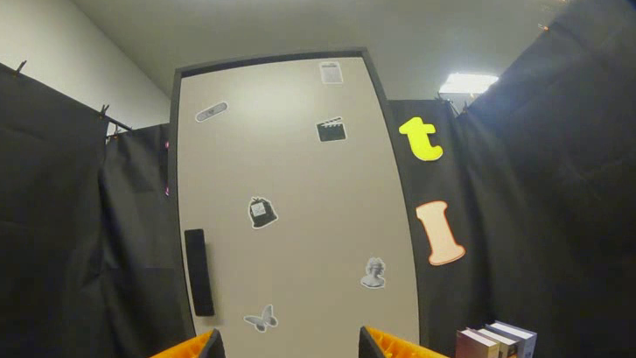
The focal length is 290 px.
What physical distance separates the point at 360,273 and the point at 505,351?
1.365 ft

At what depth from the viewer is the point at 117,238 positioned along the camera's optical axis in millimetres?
1091

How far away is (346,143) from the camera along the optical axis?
0.448 meters

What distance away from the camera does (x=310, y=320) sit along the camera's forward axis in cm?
36.2

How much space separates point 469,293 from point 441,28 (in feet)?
8.107

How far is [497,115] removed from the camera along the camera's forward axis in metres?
0.961

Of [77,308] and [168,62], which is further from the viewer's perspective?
[168,62]

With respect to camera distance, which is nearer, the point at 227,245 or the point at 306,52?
the point at 227,245

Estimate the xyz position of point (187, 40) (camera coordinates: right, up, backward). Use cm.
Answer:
(-113.0, 149.8, -213.9)

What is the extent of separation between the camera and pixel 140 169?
134.6 cm

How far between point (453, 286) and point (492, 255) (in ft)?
0.933

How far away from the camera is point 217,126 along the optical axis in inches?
17.41

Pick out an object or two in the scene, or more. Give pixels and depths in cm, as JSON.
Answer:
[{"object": "shut cabinet door", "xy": [304, 340], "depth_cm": 35.1}]

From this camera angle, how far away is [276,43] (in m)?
2.368

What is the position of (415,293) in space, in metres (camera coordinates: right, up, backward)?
(0.152, -0.193, -0.384)

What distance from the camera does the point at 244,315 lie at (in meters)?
0.357

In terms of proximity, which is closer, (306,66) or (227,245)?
(227,245)

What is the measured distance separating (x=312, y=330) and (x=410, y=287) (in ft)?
0.536
